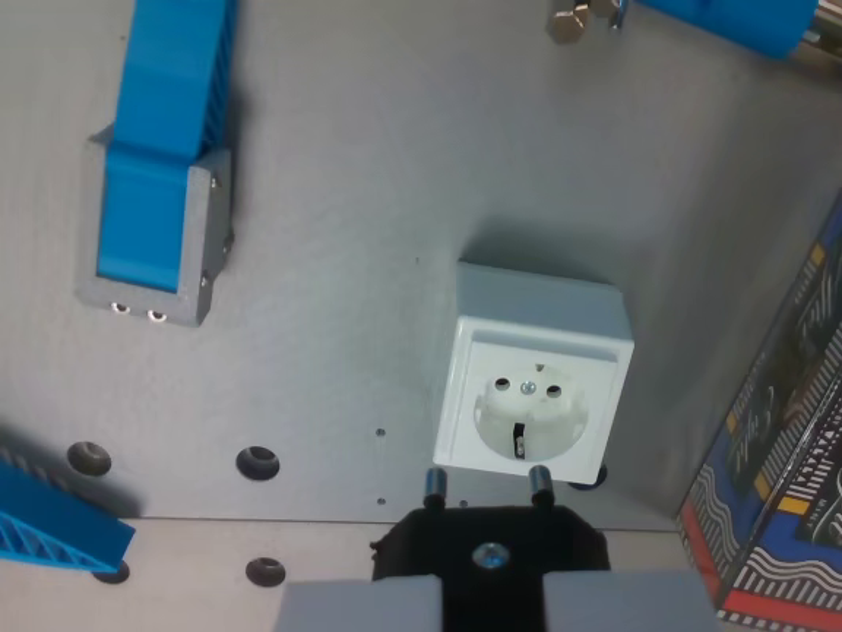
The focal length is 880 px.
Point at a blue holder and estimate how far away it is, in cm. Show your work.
Pixel: (50, 527)
Opposite edges: (35, 562), (70, 495)
Apparent span = √((70 − 35)² + (562 − 495)²) = 76 px
Physical span ≈ 3.0 cm
Depth = focal length × physical span / apparent span = 880 × 3.0 / 76 = 34.7 cm
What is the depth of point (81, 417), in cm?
36.3
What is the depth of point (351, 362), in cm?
35.1
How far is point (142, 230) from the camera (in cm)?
28.5
